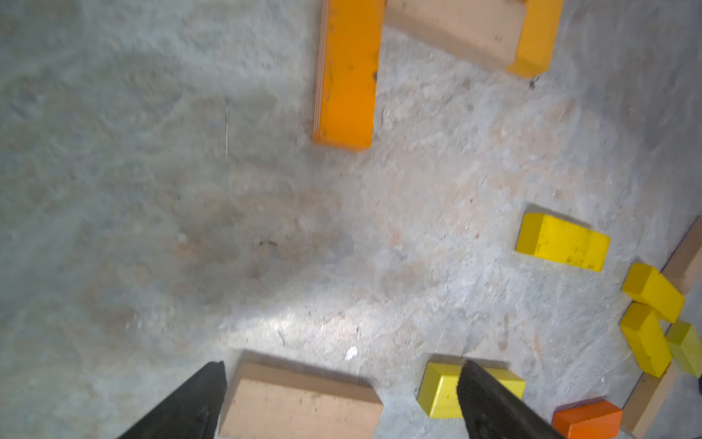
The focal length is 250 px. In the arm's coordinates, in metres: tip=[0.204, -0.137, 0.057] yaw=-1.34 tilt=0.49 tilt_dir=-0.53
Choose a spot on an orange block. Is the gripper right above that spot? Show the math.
Orange block: pixel (593, 421)
Spot straight below the gripper: (310, 313)
Offset right in the picture ~ 0.278 m
Offset up in the picture ~ -0.142 m
Picture right, in the arm's axes = (cos(yaw), sin(yaw)) = (cos(-1.34), sin(-1.34)) = (0.229, -0.973)
Picture up, in the arm's axes = (-sin(yaw), cos(yaw)) = (0.973, 0.229)
Move = offset right * picture right + offset up * picture up = 0.278 * (0.229, -0.973) + (-0.142) * (0.973, 0.229) = (-0.075, -0.303) m
Goal = tip + move = (0.204, -0.137) + (-0.075, -0.303) = (0.129, -0.440) m
Distance to move = sqrt((-0.075)**2 + (-0.303)**2) = 0.312 m
Lined up (within 0.02 m)? 0.312 >= 0.02, so no
